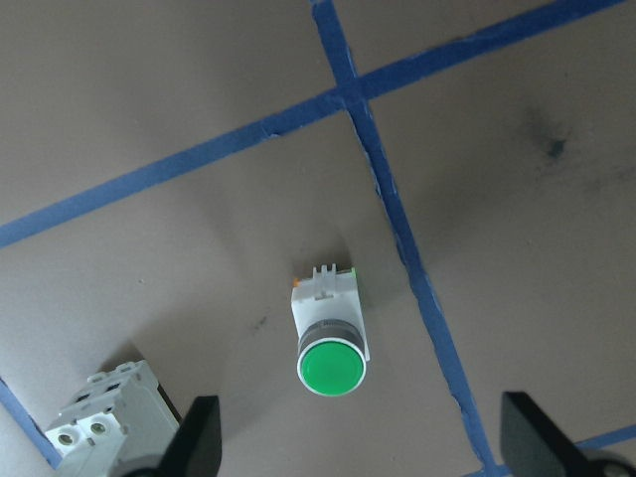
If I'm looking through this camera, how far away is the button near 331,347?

roughly 7.3 inches

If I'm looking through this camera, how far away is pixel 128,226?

roughly 8.5 inches

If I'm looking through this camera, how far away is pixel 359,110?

roughly 7.8 inches

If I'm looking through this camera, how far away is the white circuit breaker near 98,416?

roughly 8.2 inches

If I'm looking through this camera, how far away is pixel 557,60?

roughly 7.5 inches

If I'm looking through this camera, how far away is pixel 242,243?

roughly 8.6 inches

